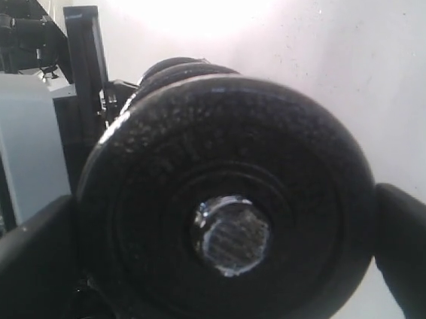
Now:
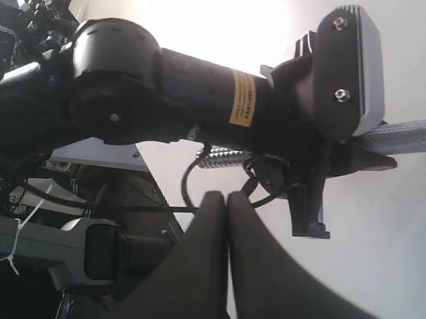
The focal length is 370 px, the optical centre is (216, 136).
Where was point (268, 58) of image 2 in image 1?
out of view
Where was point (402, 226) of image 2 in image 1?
hidden
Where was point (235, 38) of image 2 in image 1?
out of view
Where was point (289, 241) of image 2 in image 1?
hidden
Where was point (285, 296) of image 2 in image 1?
on the gripper
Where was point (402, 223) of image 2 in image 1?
hidden
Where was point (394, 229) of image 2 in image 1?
hidden
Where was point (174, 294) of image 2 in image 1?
on the gripper
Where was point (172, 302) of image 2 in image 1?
on the gripper
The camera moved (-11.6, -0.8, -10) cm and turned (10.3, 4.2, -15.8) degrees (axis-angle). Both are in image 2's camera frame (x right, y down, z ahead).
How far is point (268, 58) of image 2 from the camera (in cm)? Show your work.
In image 1: out of view, so can't triangulate
Depth by eye ≈ 57.0 cm
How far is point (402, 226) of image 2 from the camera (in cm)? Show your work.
In image 1: hidden, so can't triangulate
Depth by eye ≈ 34.0 cm
